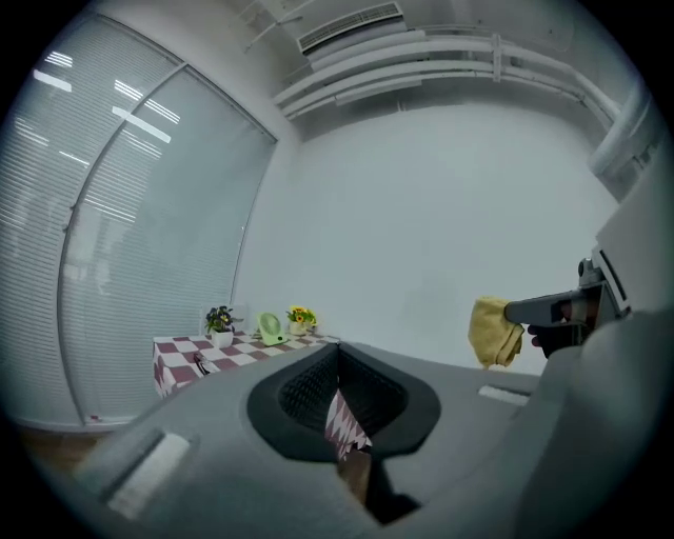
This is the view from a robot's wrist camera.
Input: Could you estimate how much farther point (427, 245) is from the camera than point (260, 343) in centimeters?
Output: about 17.4 centimeters
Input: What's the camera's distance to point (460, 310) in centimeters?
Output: about 65.4 centimeters
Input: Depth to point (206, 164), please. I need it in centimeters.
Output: about 75.5 centimeters
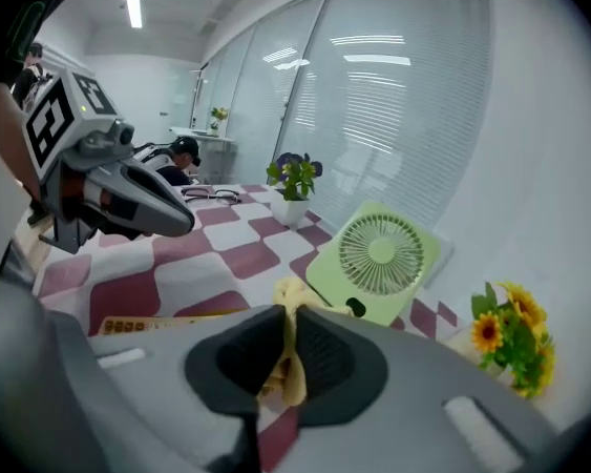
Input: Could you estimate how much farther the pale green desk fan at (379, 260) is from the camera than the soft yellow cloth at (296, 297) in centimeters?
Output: about 7.5 centimeters
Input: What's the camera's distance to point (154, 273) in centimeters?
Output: about 15.2 centimeters
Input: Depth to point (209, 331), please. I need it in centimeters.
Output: about 6.4 centimeters
